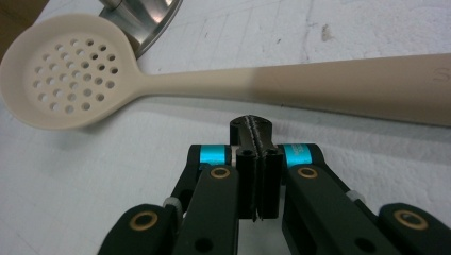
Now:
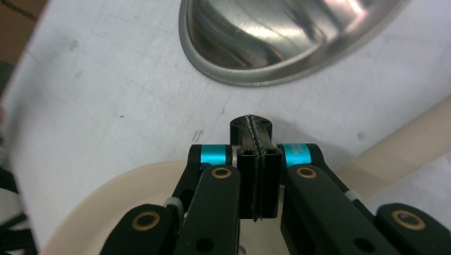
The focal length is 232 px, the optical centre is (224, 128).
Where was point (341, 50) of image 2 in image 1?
[151, 39]
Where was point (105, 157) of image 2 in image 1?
[29, 157]
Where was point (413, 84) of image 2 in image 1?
[176, 41]
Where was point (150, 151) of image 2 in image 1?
[61, 133]
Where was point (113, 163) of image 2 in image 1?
[34, 156]
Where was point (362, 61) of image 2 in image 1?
[160, 41]
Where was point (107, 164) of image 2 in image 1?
[30, 159]
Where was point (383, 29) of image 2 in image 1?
[167, 26]
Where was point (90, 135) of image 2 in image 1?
[18, 150]
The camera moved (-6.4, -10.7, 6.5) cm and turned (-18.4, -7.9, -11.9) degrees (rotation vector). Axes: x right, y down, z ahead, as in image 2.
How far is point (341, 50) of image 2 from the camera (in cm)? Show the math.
Same point in image 1: (151, 39)
Lens distortion: small
With the camera's turn undone = (151, 39) rotated by (18.4, 7.9, 11.9) degrees = (205, -71)
Parallax in x = 205 - 341 = -136 px
Pixels from centre = 205 - 224 = -19 px
Depth = (focal length · move right - pixels from centre · move ahead) / parallax = (232 · (-6.4) - (-19) · 6.5) / (-136) = (-1484.8 - (-123.5)) / (-136) = -1361.3 / (-136) = 10.0 cm
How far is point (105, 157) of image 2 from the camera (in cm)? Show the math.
Same point in image 1: (29, 157)
Lens distortion: small
With the camera's turn undone = (29, 157) rotated by (18.4, 7.9, 11.9) degrees = (78, 47)
Parallax in y = 47 - 157 = -110 px
Pixels from centre = 47 - 128 = -81 px
Depth = (focal length · move down - pixels from centre · move ahead) / parallax = (232 · (-10.7) - (-81) · 6.5) / (-110) = (-2482.4 - (-526.5)) / (-110) = -1955.9 / (-110) = 17.8 cm
